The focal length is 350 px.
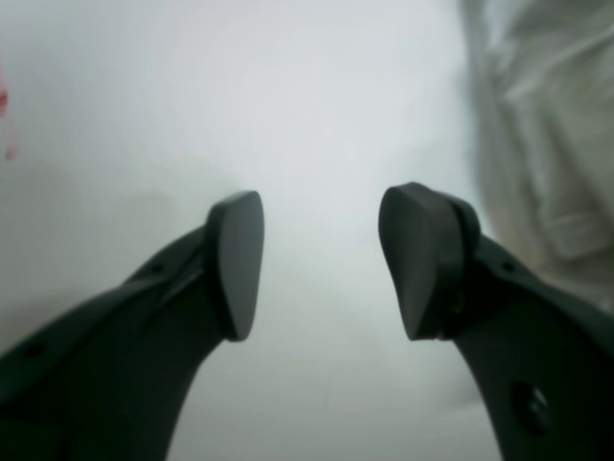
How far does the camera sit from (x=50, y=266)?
242 millimetres

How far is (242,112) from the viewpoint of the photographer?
23.6 cm

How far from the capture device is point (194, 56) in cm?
24.5

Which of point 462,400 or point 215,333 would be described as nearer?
point 215,333

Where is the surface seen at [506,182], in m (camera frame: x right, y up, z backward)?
(0.127, 0.030, -0.210)

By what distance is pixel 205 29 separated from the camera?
0.245m

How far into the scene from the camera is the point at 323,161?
22.6 cm

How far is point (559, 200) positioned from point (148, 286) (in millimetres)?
219

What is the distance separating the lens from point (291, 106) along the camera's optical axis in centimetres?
23.2

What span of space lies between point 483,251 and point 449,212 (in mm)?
12

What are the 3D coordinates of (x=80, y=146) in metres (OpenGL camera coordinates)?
(-0.152, 0.057, -0.249)

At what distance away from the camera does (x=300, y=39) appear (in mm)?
236

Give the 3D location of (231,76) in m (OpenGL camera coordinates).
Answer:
(-0.050, 0.103, -0.240)

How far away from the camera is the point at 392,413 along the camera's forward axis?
8.08 inches

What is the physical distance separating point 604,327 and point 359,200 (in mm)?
171

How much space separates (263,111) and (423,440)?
0.229 meters

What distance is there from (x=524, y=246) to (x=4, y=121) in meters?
0.357

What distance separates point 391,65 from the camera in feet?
0.743

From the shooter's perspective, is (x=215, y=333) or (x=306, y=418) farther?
(x=306, y=418)

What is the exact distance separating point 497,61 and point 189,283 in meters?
0.234

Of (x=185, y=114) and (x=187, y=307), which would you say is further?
(x=185, y=114)
